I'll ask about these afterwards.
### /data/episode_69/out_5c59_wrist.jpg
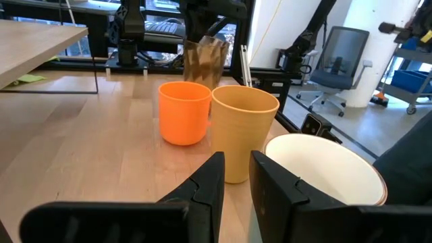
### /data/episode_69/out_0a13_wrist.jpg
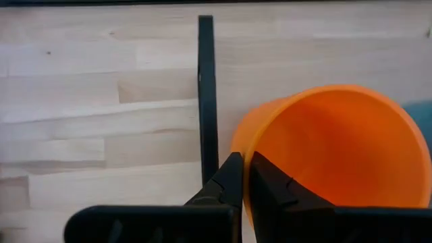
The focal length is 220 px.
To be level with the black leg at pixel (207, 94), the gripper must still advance 53 mm.
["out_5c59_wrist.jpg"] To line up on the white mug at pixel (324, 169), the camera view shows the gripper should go down.
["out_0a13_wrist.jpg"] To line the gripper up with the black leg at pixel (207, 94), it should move 18 mm to the left and 22 mm up.
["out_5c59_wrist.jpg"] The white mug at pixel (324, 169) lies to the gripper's right.
